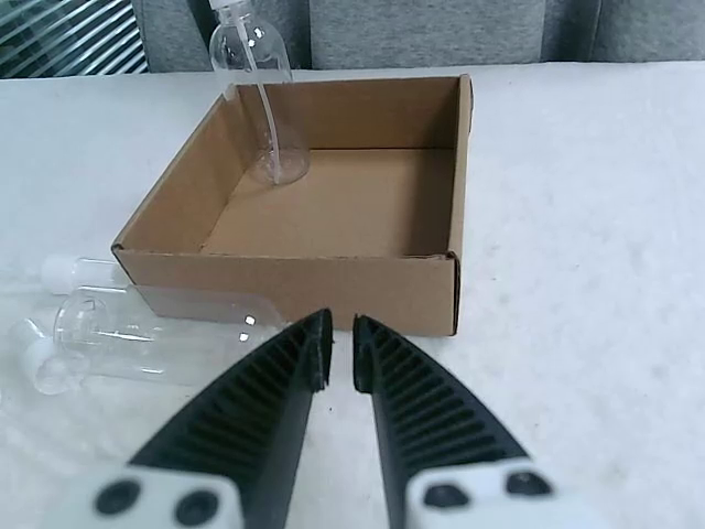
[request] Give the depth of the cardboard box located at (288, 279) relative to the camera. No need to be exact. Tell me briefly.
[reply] Around 9 inches.
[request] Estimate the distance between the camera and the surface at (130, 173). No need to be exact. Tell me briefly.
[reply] Depth: 15 inches.
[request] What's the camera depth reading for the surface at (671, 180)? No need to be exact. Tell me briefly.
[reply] 13 inches or so.
